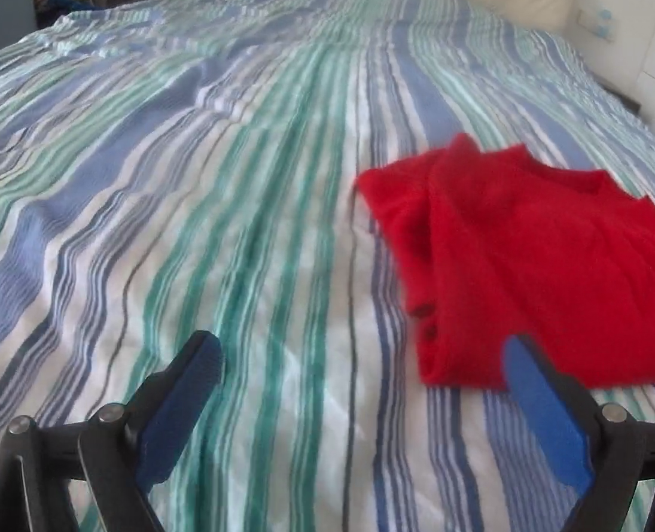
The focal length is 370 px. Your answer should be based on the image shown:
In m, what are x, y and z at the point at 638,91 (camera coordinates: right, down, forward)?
(1.703, -0.924, 1.311)

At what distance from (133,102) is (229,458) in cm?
36.8

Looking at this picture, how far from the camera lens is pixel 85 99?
0.339 metres

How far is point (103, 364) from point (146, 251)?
0.238 feet

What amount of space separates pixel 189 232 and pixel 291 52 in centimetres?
44.3

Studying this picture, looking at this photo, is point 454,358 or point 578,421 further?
point 454,358

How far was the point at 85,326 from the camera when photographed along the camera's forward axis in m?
0.158

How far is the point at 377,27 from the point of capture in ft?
2.799

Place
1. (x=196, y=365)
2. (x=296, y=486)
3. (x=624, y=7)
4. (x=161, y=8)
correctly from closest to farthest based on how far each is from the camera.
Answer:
(x=196, y=365) → (x=296, y=486) → (x=161, y=8) → (x=624, y=7)

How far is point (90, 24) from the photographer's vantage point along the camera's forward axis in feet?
2.117

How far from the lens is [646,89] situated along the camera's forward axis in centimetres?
124.4

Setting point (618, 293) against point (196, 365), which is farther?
point (618, 293)

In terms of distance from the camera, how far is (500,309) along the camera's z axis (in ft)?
0.633

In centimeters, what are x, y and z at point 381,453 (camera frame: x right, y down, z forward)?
(2.1, 7.9, 14.0)

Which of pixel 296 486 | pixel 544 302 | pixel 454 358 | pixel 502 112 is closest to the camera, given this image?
pixel 296 486

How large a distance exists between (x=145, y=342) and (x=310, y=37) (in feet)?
2.231

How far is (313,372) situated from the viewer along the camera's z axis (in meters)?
0.164

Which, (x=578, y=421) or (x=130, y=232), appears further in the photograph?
(x=130, y=232)

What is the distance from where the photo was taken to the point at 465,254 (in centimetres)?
21.8

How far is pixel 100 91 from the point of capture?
35.3 cm

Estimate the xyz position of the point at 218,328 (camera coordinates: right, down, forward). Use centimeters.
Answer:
(-5.3, 3.1, 17.2)

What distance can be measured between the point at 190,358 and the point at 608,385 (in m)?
0.218

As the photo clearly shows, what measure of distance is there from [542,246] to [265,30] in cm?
69.8
